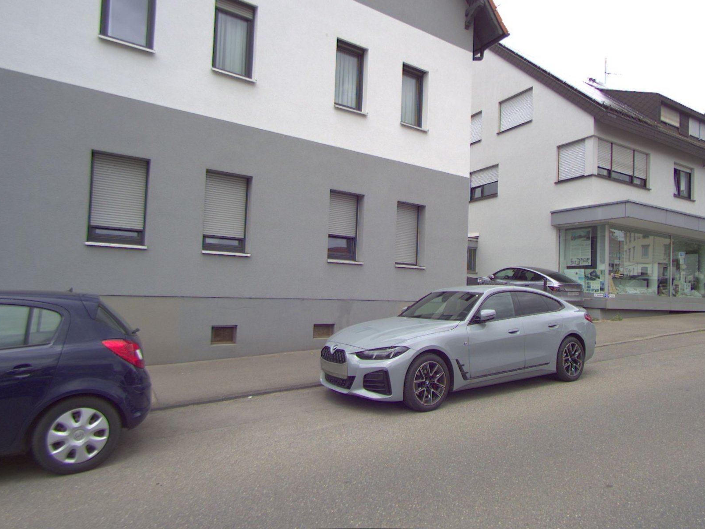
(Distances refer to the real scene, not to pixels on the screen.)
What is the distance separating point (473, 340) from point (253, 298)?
4.62m

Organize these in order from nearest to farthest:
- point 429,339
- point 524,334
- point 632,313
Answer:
1. point 429,339
2. point 524,334
3. point 632,313

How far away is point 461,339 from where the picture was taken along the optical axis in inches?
217

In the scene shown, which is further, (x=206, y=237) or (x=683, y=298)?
(x=683, y=298)

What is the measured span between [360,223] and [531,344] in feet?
15.6

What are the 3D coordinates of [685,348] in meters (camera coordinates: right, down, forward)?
(6.97, 1.68, 8.82)

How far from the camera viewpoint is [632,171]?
16940 mm

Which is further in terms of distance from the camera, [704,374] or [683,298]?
[683,298]

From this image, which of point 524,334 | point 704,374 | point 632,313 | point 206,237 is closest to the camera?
point 524,334

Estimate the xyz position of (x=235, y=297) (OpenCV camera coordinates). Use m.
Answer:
(-2.23, 0.61, 8.32)

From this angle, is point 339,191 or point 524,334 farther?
point 339,191

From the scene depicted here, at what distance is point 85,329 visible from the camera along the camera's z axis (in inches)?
148

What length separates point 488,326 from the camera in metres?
5.76

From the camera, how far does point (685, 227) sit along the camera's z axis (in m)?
16.6

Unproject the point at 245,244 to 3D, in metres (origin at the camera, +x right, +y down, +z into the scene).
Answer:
(-2.07, -0.38, 8.49)

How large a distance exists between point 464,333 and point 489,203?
15514 mm

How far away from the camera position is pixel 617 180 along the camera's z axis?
16.2 meters

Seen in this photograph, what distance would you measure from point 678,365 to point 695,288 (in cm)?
1499

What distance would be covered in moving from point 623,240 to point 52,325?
1825 centimetres

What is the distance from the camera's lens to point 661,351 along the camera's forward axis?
8.49 metres

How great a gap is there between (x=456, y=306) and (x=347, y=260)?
3010 mm

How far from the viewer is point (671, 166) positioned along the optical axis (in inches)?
753

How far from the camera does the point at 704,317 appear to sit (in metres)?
14.3
